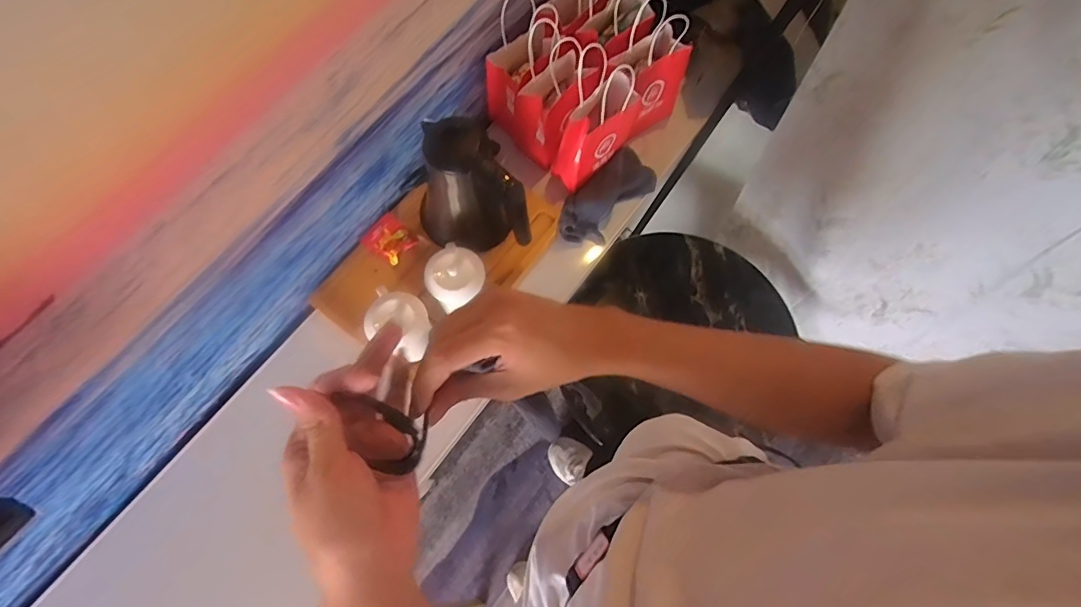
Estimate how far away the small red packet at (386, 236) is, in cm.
82.2
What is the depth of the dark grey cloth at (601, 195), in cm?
87.0
